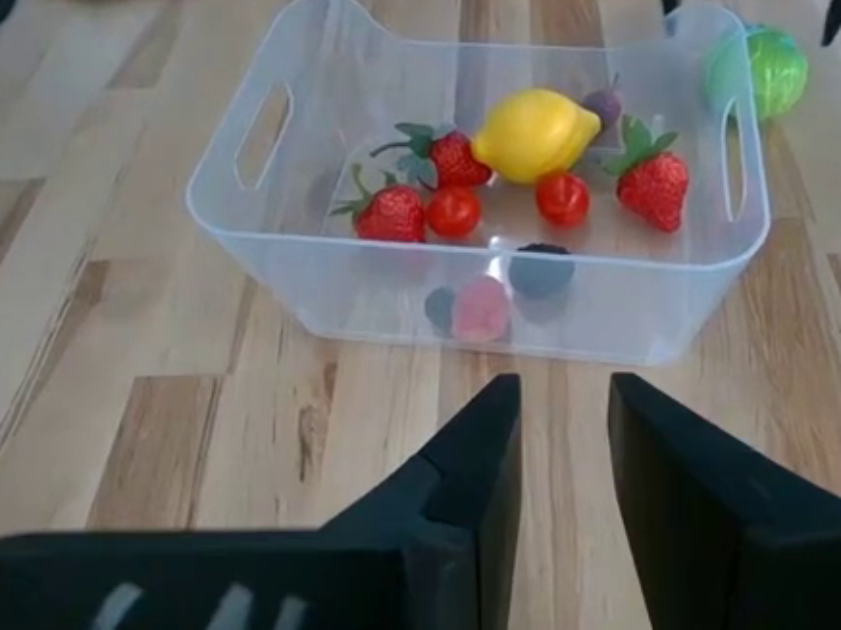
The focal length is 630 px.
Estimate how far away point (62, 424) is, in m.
0.255
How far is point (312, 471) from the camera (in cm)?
24.3
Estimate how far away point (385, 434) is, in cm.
25.0
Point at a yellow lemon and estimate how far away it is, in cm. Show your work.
Position in the image: (530, 143)
Opposite edges: (508, 177), (561, 95)
Span in the image = √((561 - 508)² + (177 - 95)²) = 98 px
Real span ≈ 4.4 cm
Distance = focal length × real span / span in the image = 630 × 4.4 / 98 = 28.3 cm
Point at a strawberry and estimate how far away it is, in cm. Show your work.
Position in the image: (649, 168)
Opposite edges: (612, 162), (687, 186)
Span in the image = √((687 - 612)² + (186 - 162)²) = 79 px
Real span ≈ 3.9 cm
Distance = focal length × real span / span in the image = 630 × 3.9 / 79 = 31.1 cm
